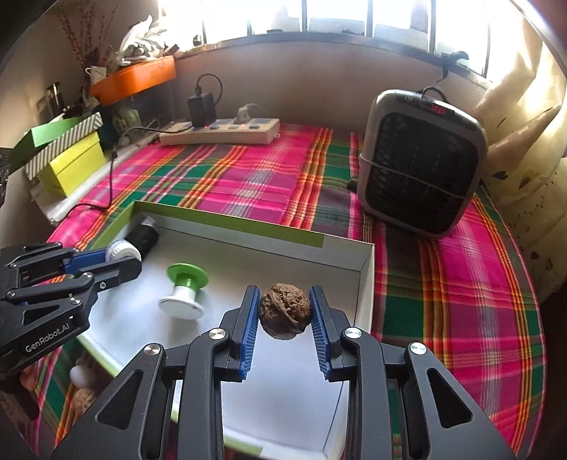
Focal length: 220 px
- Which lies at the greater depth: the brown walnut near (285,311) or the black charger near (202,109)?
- The black charger
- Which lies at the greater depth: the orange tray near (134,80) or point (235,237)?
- The orange tray near (134,80)
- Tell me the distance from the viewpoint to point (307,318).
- 10 centimeters
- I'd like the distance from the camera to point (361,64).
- 32 centimeters
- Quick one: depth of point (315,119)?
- 44 centimeters
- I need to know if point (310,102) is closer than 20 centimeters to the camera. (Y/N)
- N
